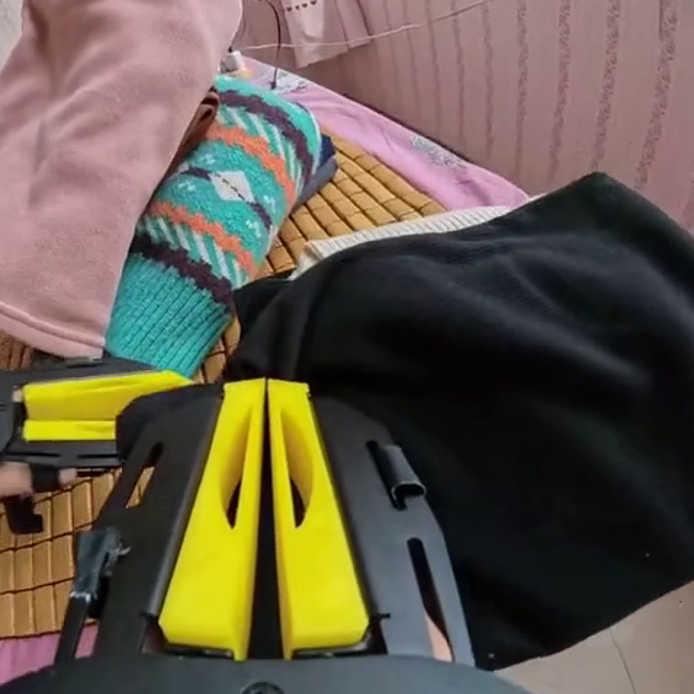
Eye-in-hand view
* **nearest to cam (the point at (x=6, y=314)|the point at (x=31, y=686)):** The point at (x=31, y=686)
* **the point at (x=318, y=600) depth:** 5.9cm
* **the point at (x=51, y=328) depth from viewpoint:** 30.0cm
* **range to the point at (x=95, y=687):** 3.4cm
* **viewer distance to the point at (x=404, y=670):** 4.6cm
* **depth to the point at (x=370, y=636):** 5.7cm
